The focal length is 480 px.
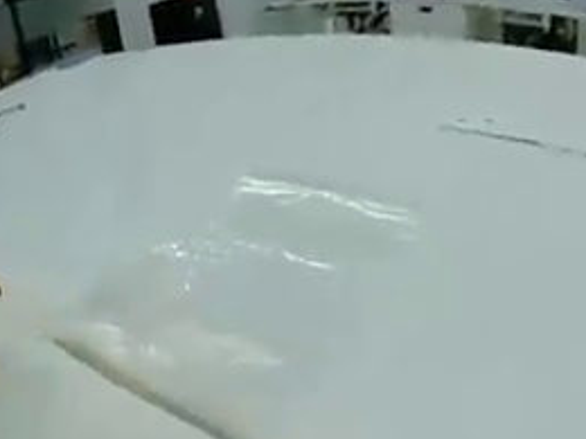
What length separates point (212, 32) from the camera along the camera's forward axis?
2404 mm

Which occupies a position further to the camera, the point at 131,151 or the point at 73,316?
the point at 131,151

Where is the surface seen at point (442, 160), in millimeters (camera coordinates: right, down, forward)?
(145, -58, 443)

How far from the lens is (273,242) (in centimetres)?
34.9

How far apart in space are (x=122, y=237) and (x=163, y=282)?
87 mm

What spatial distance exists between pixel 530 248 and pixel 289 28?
2693 mm

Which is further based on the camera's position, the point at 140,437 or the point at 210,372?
the point at 210,372

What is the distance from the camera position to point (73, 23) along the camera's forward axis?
473.5 centimetres

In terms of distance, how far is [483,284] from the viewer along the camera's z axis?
0.280 metres

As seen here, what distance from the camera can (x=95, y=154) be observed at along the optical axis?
1.919ft

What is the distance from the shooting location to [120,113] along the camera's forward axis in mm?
753

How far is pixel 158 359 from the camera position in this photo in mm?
255

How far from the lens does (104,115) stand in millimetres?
768

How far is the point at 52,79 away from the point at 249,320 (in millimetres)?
1418

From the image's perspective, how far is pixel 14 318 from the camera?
30.0cm

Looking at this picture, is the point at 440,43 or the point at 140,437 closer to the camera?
the point at 140,437

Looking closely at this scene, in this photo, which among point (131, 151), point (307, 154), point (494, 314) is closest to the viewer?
point (494, 314)

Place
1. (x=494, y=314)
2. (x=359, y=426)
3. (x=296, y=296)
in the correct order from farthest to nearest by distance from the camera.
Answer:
1. (x=296, y=296)
2. (x=494, y=314)
3. (x=359, y=426)

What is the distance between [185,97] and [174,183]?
35.8 cm

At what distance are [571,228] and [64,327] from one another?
0.377 meters

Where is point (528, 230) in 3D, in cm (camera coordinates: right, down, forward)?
(17.7, 0.5, 32.6)

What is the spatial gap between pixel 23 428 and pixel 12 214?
321mm

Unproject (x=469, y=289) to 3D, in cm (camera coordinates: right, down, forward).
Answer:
(11.0, 4.2, 27.8)
